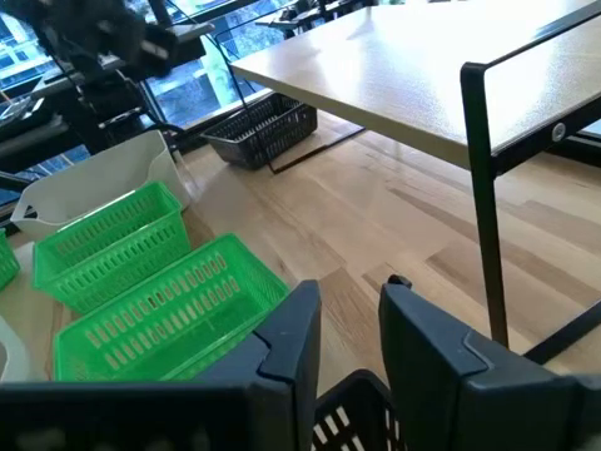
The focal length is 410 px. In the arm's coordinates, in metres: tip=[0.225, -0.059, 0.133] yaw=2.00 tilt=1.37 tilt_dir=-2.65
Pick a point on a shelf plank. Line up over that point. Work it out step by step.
Shelf plank: at (371, 67)
Where the gripper would land: below the image
Gap right in the image: about 0.035 m
Gap up in the image: about 0.225 m
Image right, in the arm's axes = (cos(yaw), sin(yaw)) = (cos(2.00), sin(2.00)) = (-0.416, 0.909)
Image up, in the arm's axes = (-sin(yaw), cos(yaw)) = (-0.909, -0.416)
Move = gap right * image right + gap up * image up = 0.035 * (-0.416, 0.909) + 0.225 * (-0.909, -0.416) = (-0.219, -0.062) m
New position = tip + move = (0.225, -0.059) + (-0.219, -0.062) = (0.006, -0.121) m
Distance to move = sqrt((-0.219)^2 + (-0.062)^2) = 0.228 m
Already lined up (within 0.02 m)? 0.228 >= 0.02, so no
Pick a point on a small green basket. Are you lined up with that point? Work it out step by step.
Small green basket: at (112, 249)
Where the gripper would land: below the image
Gap right in the image: about -0.237 m
Gap up in the image: about 0.234 m
Image right, in the arm's axes = (cos(yaw), sin(yaw)) = (cos(2.00), sin(2.00)) = (-0.416, 0.909)
Image up, in the arm's axes = (-sin(yaw), cos(yaw)) = (-0.909, -0.416)
Move = gap right * image right + gap up * image up = -0.237 * (-0.416, 0.909) + 0.234 * (-0.909, -0.416) = (-0.114, -0.313) m
New position = tip + move = (0.225, -0.059) + (-0.114, -0.313) = (0.111, -0.372) m
Distance to move = sqrt((-0.114)^2 + (-0.313)^2) = 0.333 m
Lined up (within 0.02 m)? 0.333 >= 0.02, so no
